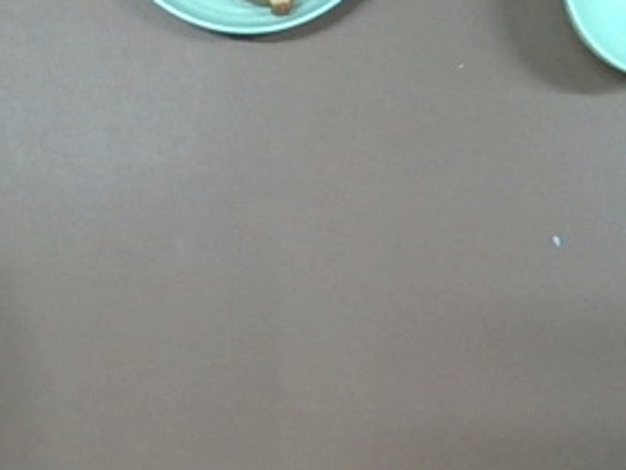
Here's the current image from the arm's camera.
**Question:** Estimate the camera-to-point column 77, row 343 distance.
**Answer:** Roughly 24.0 inches from the viewpoint.

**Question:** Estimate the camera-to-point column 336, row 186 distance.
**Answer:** Roughly 23.8 inches from the viewpoint.

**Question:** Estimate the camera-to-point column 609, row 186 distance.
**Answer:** Roughly 23.7 inches from the viewpoint.

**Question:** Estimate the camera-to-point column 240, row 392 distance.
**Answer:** Roughly 24.0 inches from the viewpoint.

